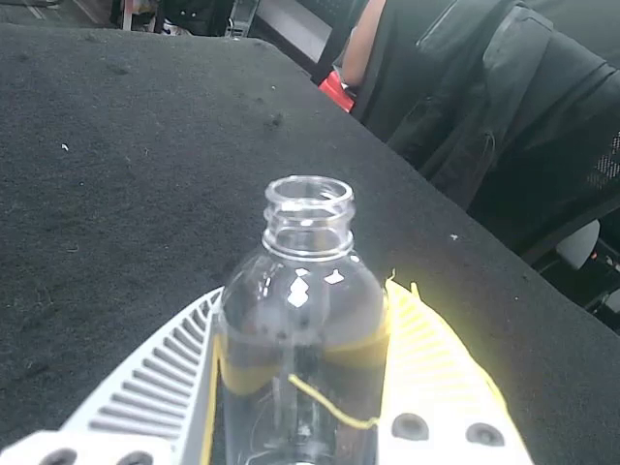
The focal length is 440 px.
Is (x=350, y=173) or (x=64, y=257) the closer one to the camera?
(x=64, y=257)

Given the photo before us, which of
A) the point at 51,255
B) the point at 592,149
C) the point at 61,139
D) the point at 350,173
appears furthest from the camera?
the point at 592,149

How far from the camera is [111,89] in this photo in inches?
13.75

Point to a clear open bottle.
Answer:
(303, 290)

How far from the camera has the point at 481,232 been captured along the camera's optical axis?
429mm

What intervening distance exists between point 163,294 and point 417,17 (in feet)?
1.74

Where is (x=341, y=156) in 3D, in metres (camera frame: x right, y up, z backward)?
(0.041, 0.067, -0.420)

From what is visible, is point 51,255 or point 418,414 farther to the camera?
point 51,255

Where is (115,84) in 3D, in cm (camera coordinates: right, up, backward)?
(-14.7, 11.4, -35.6)

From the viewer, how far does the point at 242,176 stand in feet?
1.11

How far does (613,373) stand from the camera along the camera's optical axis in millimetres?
355

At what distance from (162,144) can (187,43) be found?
0.18 m

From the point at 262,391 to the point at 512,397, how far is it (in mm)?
250

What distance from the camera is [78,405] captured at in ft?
0.61

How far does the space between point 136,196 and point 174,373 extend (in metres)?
0.21

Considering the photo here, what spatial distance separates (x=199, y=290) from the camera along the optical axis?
0.816 feet

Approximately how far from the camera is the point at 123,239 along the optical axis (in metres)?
0.25

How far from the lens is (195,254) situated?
0.27 m
